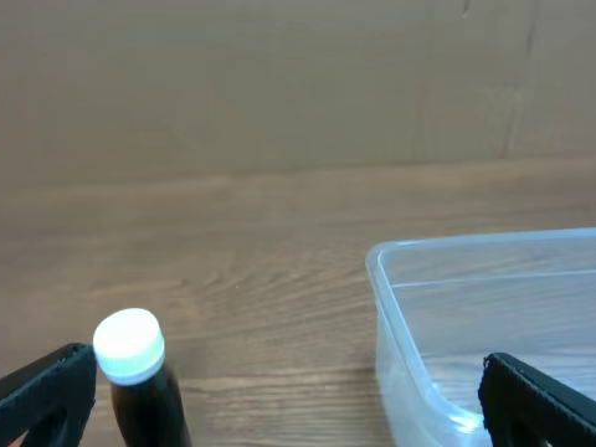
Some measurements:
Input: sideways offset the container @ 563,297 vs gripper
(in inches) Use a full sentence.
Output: Taken left-right from the claw, the container @ 563,297 is located 7.7 inches right.
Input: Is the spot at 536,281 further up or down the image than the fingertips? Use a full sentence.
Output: The spot at 536,281 is further up in the image.
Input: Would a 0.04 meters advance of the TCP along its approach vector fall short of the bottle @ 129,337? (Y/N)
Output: Y
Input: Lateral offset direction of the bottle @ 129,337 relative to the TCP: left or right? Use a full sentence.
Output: The bottle @ 129,337 is positioned to the gripper's left.
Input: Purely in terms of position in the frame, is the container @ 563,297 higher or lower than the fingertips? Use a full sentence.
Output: In the frame, the container @ 563,297 appears higher than the fingertips.
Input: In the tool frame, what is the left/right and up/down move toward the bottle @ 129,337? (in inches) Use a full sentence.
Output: To line the gripper up with the bottle @ 129,337 in its own frame, it should move 2.8 inches left and 2.1 inches down.
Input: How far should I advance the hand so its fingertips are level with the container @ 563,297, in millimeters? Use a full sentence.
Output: In the gripper's forward direction, the gap from the tips to the container @ 563,297 measures 162 millimeters.
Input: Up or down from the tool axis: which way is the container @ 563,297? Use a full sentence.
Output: To aim directly at the container @ 563,297, the end effector must shift, in its own frame, down.
